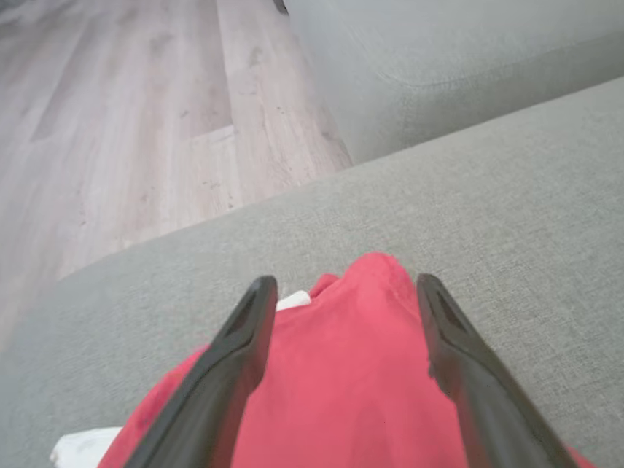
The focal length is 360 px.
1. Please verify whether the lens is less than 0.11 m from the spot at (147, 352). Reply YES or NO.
NO.
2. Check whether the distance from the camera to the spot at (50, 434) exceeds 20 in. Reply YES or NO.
NO.
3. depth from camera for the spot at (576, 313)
Approximately 172 mm.
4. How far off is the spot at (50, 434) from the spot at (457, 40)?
Approximately 535 mm.
